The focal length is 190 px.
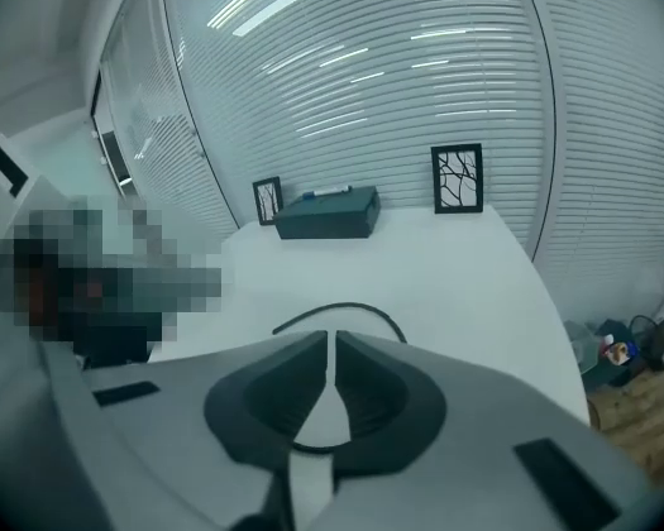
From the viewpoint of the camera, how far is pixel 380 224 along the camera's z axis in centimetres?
43.5

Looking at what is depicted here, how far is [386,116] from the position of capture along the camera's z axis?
365 mm

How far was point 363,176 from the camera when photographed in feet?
1.566

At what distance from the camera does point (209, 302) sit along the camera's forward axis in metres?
0.355

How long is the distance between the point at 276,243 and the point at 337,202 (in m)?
0.196

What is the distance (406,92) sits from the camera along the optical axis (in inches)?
12.34

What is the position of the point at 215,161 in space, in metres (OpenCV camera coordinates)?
(-0.470, -0.406, 0.630)

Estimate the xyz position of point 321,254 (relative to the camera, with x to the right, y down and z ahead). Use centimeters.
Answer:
(-2.1, -2.2, 39.8)

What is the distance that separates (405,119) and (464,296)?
400mm

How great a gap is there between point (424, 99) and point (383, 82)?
10.1cm

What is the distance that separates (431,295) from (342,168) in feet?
1.328

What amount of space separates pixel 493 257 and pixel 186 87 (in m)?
1.087

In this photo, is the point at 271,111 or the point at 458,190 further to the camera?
the point at 271,111

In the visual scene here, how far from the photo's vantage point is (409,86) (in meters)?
0.302

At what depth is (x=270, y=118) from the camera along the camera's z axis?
1.502 feet

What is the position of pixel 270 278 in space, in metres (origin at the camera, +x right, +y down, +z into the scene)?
(-0.123, 0.028, 0.376)

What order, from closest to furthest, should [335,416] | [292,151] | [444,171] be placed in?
1. [335,416]
2. [444,171]
3. [292,151]

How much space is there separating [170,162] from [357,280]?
1107 millimetres

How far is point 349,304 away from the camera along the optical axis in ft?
0.881

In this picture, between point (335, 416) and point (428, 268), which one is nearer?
point (335, 416)

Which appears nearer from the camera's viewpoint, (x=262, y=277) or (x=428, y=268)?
(x=428, y=268)

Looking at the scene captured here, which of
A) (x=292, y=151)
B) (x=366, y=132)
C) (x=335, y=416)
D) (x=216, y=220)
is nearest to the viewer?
(x=335, y=416)

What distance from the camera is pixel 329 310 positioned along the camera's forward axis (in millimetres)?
273
